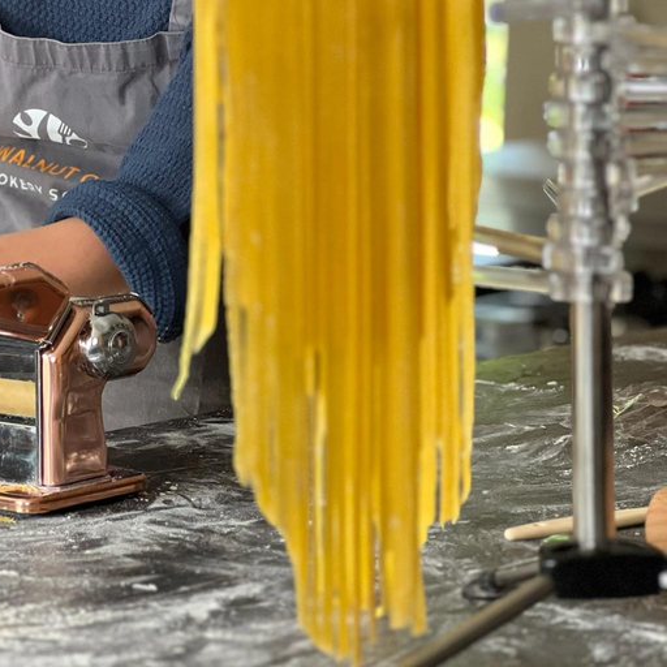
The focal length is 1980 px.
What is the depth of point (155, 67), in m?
1.627
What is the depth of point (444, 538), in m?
1.215
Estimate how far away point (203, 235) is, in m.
0.993
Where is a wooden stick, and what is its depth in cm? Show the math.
Location: (568, 525)
Opposite edges: (504, 534), (645, 515)
Size in the image = √((645 - 504)² + (534 - 515)²) = 142 px
Real size ≈ 8.7 cm
Depth = focal length × real size / size in the image = 1980 × 8.7 / 142 = 121.3 cm
